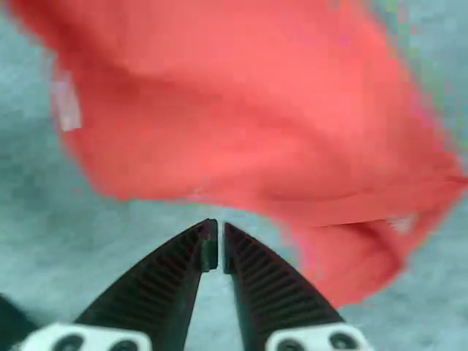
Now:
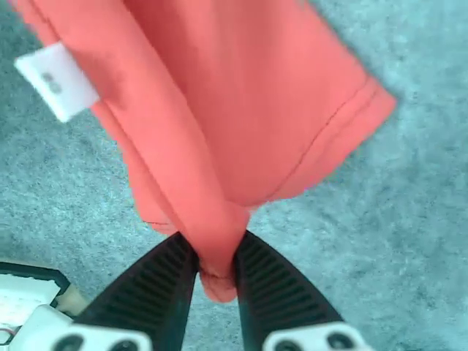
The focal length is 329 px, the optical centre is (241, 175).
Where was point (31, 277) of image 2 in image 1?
out of view
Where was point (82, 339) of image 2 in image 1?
on the gripper
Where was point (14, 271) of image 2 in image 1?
out of view
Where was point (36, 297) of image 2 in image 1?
out of view
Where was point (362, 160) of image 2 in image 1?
[430, 250]
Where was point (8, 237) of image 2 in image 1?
hidden
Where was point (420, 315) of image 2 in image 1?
out of view
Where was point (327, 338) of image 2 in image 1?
on the gripper
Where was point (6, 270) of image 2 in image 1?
out of view
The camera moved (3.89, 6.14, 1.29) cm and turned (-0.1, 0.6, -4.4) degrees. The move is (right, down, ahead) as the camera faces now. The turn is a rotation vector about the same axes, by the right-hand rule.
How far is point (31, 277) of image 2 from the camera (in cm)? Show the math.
Match in image 1: out of view, so can't triangulate
Depth by eye ~ 24.4 cm
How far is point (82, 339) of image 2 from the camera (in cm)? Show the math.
Match in image 1: it moves with the camera, so can't triangulate
Depth by eye ~ 7.1 cm
